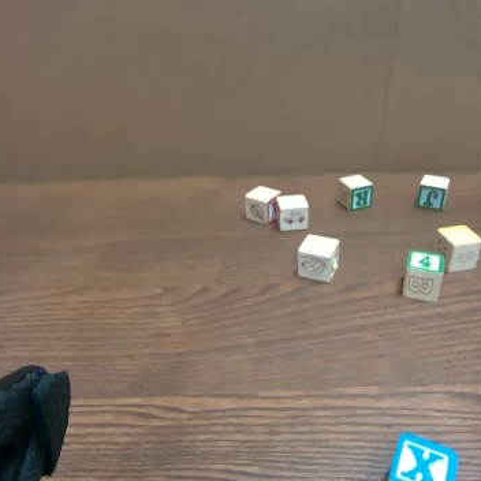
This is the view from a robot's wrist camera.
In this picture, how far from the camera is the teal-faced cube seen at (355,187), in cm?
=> 50.5 cm
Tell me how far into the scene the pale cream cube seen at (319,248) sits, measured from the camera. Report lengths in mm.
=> 395 mm
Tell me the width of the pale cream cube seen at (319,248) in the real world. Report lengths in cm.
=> 3.5 cm
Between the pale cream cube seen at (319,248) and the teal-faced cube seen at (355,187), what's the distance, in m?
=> 0.138 m
